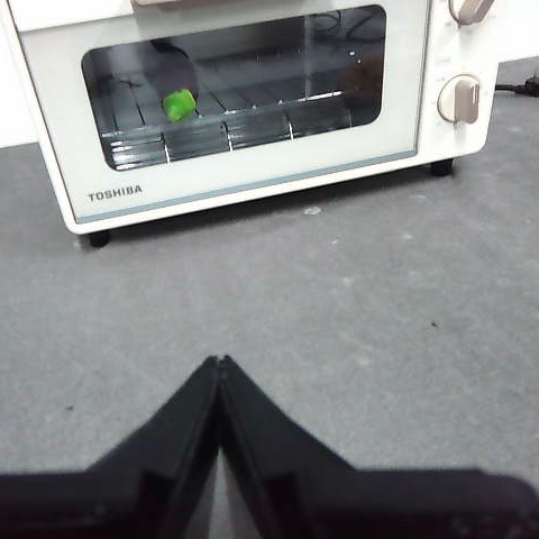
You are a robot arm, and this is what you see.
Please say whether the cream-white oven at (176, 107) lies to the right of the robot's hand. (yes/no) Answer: no
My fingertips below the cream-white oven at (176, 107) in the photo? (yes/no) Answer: yes
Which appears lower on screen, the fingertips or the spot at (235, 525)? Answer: the spot at (235, 525)
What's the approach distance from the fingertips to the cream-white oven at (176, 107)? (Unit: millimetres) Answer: ~294 mm
